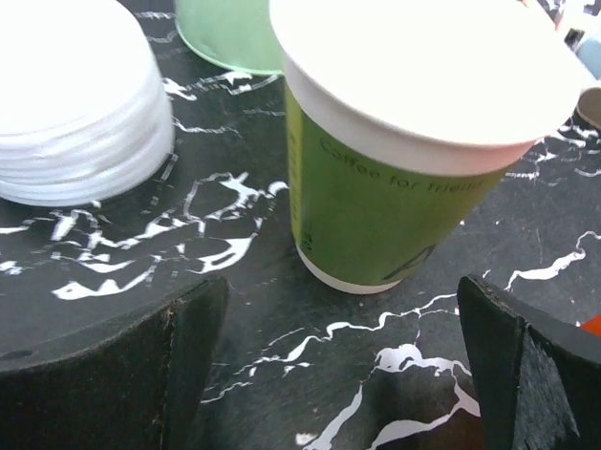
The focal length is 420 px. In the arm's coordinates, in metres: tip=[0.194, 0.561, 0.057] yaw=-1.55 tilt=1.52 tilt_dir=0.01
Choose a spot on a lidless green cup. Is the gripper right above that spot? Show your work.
Lidless green cup: pixel (401, 155)
Going straight down, the gripper lands at: (340, 282)
Error right in the picture ~ 0.005 m
Error up in the picture ~ -0.002 m
Picture right, in the arm's axes = (cos(yaw), sin(yaw)) = (cos(-1.55), sin(-1.55)) = (0.021, -1.000)
Picture up, in the arm's axes = (-sin(yaw), cos(yaw)) = (1.000, 0.021)
Move = error right * picture right + error up * picture up = 0.005 * (0.021, -1.000) + (-0.002) * (1.000, 0.021) = (-0.002, -0.005) m
New position = tip + move = (0.194, 0.561) + (-0.002, -0.005) = (0.192, 0.556) m
Length of the move = sqrt((-0.002)**2 + (-0.005)**2) = 0.005 m
Lined up (within 0.02 m)? 0.005 < 0.02, so yes
